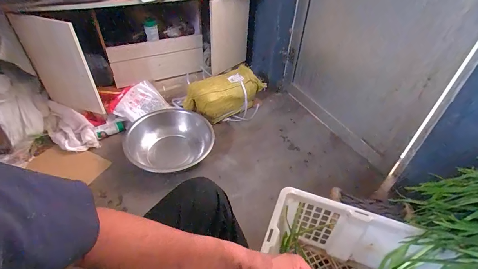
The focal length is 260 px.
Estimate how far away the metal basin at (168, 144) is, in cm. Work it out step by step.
Opposite edges: (122, 140), (214, 140)
Real span: about 40.7 cm
Span in the image = 214 - 122 = 92 px
Depth = focal length * real span / span in the image = 260 * 40.7 / 92 = 115.0 cm
